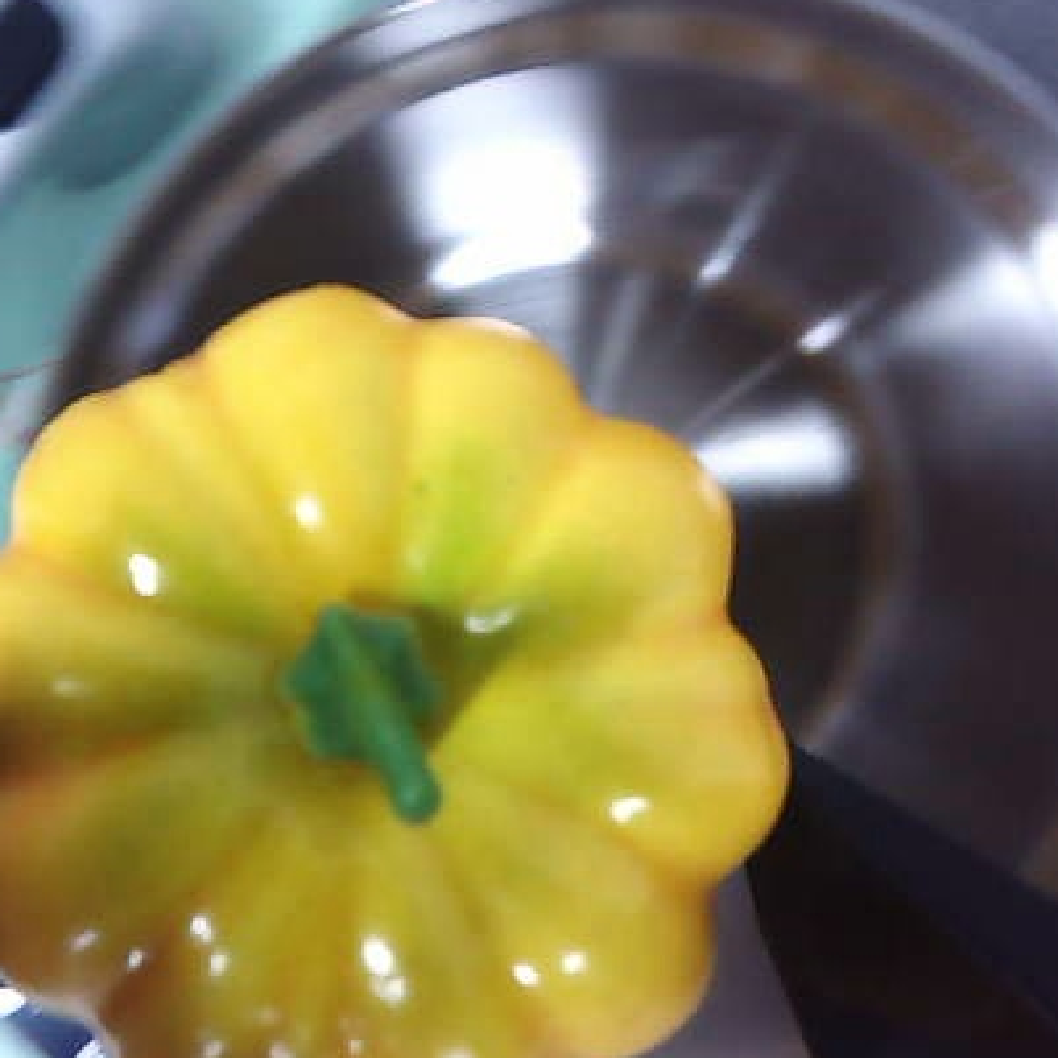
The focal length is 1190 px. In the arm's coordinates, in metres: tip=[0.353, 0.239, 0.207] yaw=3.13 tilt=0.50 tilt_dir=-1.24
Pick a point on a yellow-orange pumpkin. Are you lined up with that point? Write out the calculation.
Yellow-orange pumpkin: at (365, 700)
Where the gripper would land: (368, 772)
Offset right in the image ~ 0.007 m
Offset up in the image ~ 0.011 m
Image right, in the arm's axes = (cos(yaw), sin(yaw)) = (cos(3.13), sin(3.13)) = (-1.000, 0.012)
Image up, in the arm's axes = (-sin(yaw), cos(yaw)) = (-0.012, -1.000)
Move = offset right * image right + offset up * image up = 0.007 * (-1.000, 0.012) + 0.011 * (-0.012, -1.000) = (-0.007, -0.011) m
Target = tip + move = (0.353, 0.239) + (-0.007, -0.011) = (0.346, 0.228) m
Distance to move = sqrt((-0.007)**2 + (-0.011)**2) = 0.013 m
Lined up (within 0.02 m)? 0.013 < 0.02, so yes
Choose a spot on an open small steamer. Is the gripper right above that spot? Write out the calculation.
Open small steamer: at (919, 386)
Where the gripper would land: (368, 772)
Offset right in the image ~ 0.072 m
Offset up in the image ~ 0.051 m
Image right, in the arm's axes = (cos(yaw), sin(yaw)) = (cos(3.13), sin(3.13)) = (-1.000, 0.012)
Image up, in the arm's axes = (-sin(yaw), cos(yaw)) = (-0.012, -1.000)
Move = offset right * image right + offset up * image up = 0.072 * (-1.000, 0.012) + 0.051 * (-0.012, -1.000) = (-0.073, -0.050) m
Target = tip + move = (0.353, 0.239) + (-0.073, -0.050) = (0.280, 0.189) m
Distance to move = sqrt((-0.073)**2 + (-0.050)**2) = 0.088 m
Lined up (within 0.02 m)? 0.088 >= 0.02, so no
